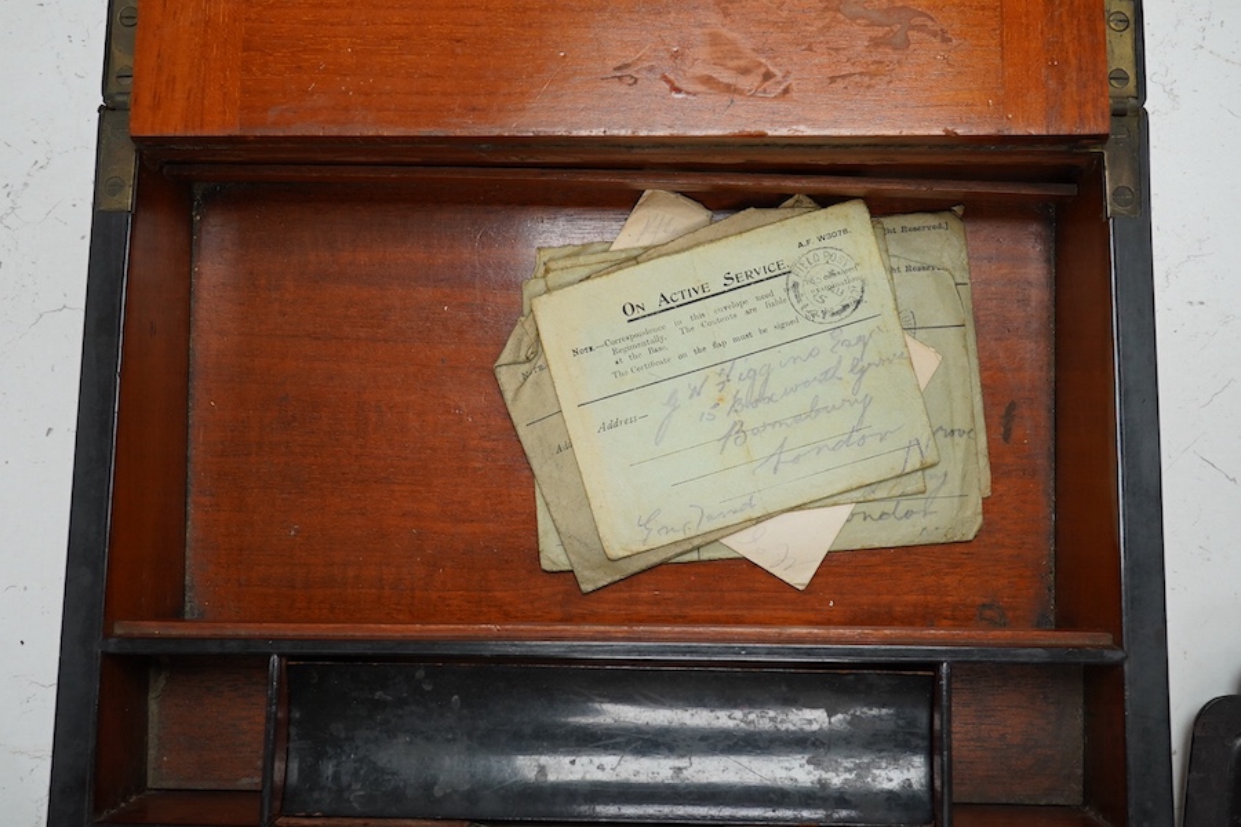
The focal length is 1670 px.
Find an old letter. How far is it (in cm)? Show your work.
Location: (734, 381)
Edge pixels: (568, 430), (899, 328)
Apparent size = √((899 − 568)² + (430 − 328)²) = 346 px
Real size ≈ 11.8 cm
Distance from the camera = focal length × real size ÷ apparent size = 1670 × 11.8 ÷ 346 = 57.0 cm
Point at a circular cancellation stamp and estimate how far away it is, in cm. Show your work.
Location: (825, 286)
Edge pixels: (785, 284), (865, 287)
Apparent size = √((865 − 785)² + (287 − 284)²) = 80 px
Real size ≈ 2.7 cm
Distance from the camera = focal length × real size ÷ apparent size = 1670 × 2.7 ÷ 80 = 56.4 cm
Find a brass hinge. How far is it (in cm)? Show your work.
Location: (115, 163)
Edge pixels: (115, 109), (115, 211)
Apparent size = 211 − 109 = 102 px
Real size ≈ 3.3 cm
Distance from the camera = focal length × real size ÷ apparent size = 1670 × 3.3 ÷ 102 = 54.0 cm
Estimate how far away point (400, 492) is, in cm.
58.0
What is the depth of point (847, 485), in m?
0.563
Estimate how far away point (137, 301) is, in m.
0.551
